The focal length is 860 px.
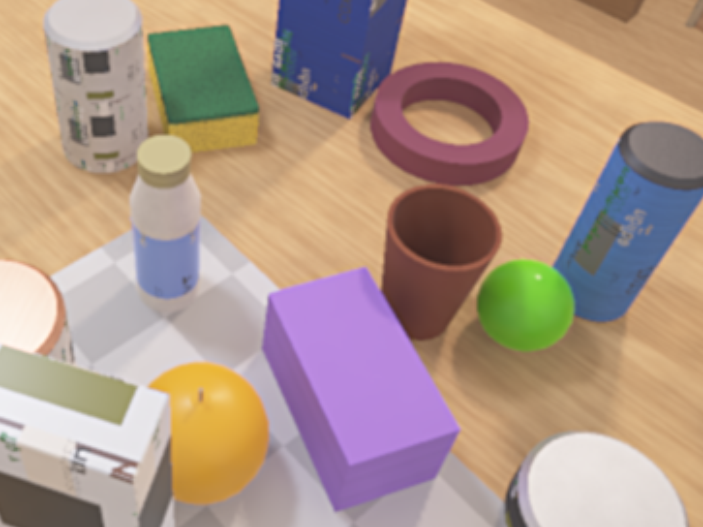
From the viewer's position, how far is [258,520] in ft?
1.563

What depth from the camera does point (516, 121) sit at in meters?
0.675

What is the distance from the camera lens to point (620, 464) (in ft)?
1.624

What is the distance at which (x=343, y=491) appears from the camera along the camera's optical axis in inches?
18.35

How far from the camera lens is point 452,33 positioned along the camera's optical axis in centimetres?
77.5

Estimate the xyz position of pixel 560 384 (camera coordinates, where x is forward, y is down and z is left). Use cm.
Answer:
(56.4, 7.3, -12.4)

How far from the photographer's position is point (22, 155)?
2.018ft

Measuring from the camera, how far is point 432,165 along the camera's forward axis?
64.3 centimetres

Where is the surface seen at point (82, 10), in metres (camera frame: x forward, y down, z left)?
(0.540, -0.168, 0.178)

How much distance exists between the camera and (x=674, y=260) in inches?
25.26

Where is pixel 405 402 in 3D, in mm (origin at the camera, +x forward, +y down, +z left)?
(468, 72, -26)

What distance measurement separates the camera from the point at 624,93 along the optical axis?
0.750 metres
